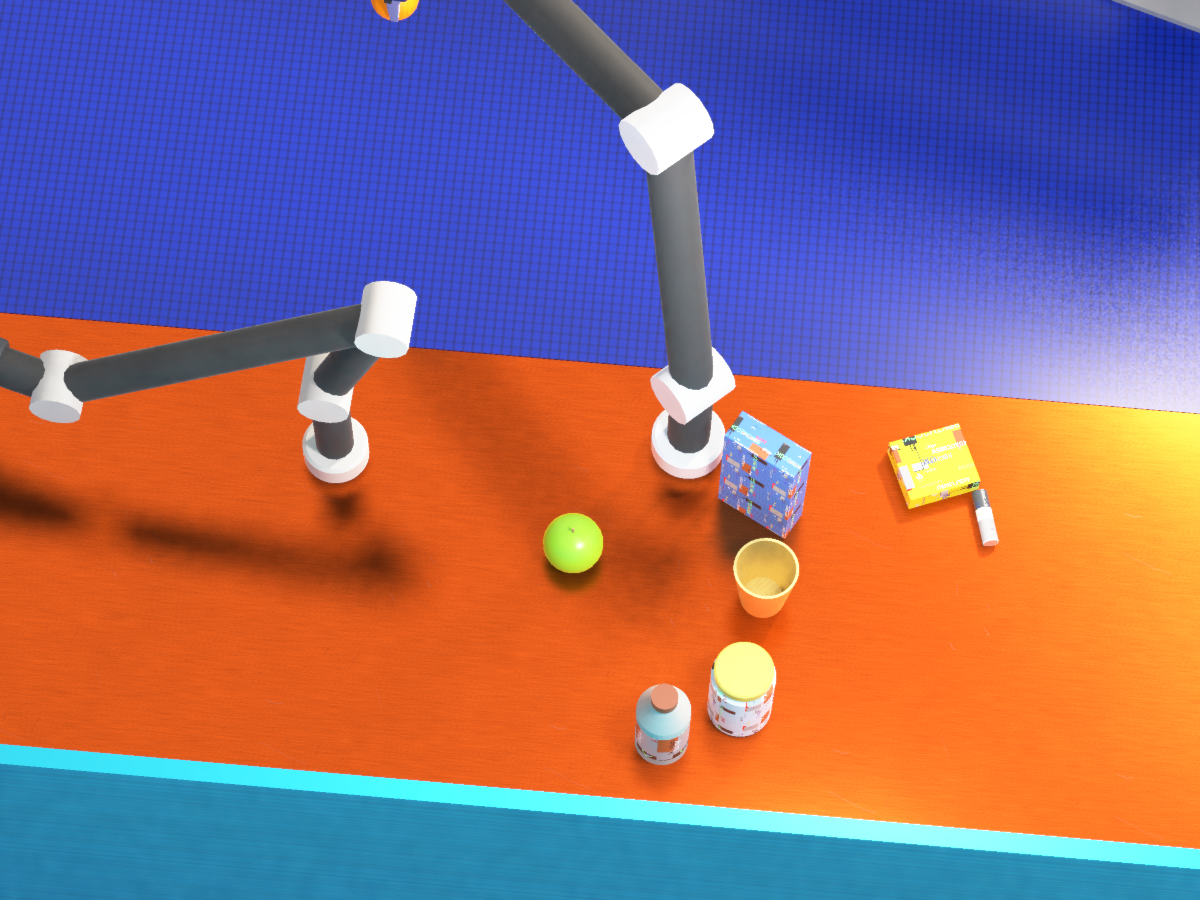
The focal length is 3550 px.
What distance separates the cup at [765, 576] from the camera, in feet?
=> I'd say 13.4 feet.
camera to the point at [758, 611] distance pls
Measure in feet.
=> It's about 13.3 feet away.
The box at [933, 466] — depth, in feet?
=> I'd say 13.5 feet.
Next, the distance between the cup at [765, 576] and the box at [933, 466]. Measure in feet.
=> approx 0.8 feet
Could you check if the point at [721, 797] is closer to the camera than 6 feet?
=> No.
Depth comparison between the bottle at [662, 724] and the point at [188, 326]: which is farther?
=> The point at [188, 326] is the more distant one.
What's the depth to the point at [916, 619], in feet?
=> Roughly 13.3 feet.
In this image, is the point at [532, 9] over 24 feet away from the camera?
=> No.
